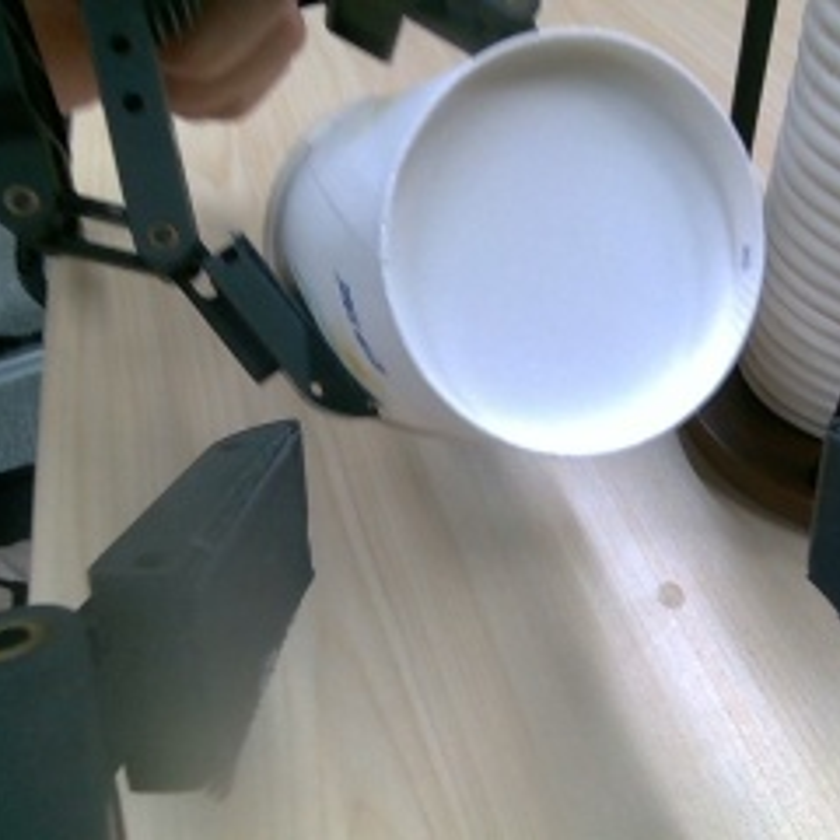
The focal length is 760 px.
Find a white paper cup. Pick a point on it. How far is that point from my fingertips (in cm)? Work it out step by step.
Where the fingertips would meet: at (555, 463), depth ≈ 11.2 cm
White paper cup: at (516, 232), depth ≈ 9.5 cm
Ahead = object depth - fingertip depth = 9.5 - 11.2 = -1.7 cm
Right of the fingertips ≈ -0.6 cm
Down from the fingertips ≈ -3.0 cm
Total distance = sqrt(ahead^2 + right^2 + down^2) = sqrt((-1.7)^2 + (-0.6)^2 + (-3.0)^2) = 3.5 cm
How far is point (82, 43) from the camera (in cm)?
14.6
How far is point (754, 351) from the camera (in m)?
0.194
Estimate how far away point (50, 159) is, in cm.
12.3
